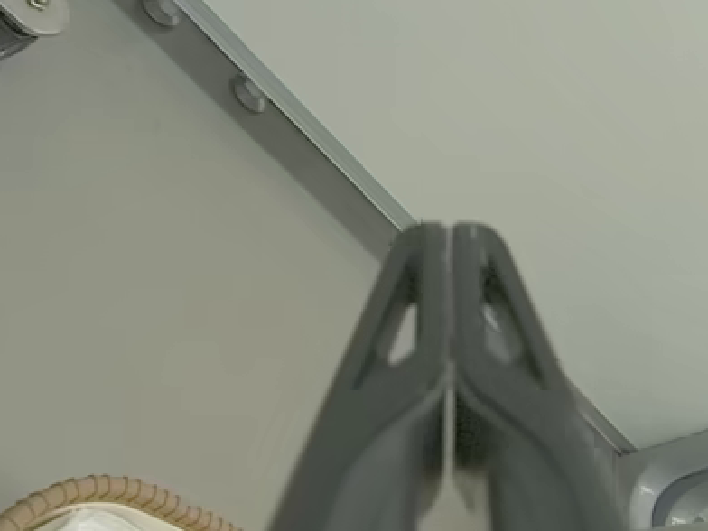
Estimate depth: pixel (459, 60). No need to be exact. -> Approx. 66 cm.
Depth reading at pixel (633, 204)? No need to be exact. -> Approx. 72 cm.
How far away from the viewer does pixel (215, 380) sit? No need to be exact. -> Approx. 66 cm.
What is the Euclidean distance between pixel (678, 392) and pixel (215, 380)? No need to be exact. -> Approx. 48 cm.
